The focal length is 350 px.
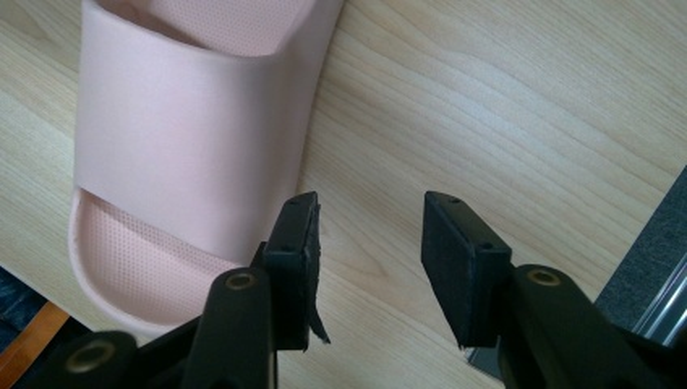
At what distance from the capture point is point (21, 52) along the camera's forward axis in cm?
20.1

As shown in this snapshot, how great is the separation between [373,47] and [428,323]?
0.507ft

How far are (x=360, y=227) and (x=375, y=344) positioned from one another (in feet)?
0.210

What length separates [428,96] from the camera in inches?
7.63

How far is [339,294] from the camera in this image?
19.3 centimetres

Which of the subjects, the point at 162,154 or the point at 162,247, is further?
the point at 162,247

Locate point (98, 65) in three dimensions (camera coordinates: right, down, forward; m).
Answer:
(-0.088, -0.046, 0.125)

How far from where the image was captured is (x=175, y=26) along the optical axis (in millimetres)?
171

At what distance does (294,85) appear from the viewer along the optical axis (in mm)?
159

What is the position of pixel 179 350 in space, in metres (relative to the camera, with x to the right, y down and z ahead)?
(-0.030, 0.028, 0.063)

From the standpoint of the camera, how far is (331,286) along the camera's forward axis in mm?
193

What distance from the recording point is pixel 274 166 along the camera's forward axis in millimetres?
149

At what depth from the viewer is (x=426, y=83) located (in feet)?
0.636

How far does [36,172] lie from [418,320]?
0.757 feet

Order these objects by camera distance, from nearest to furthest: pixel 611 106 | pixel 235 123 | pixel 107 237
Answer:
1. pixel 235 123
2. pixel 107 237
3. pixel 611 106

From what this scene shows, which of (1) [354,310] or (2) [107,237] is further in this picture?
(1) [354,310]
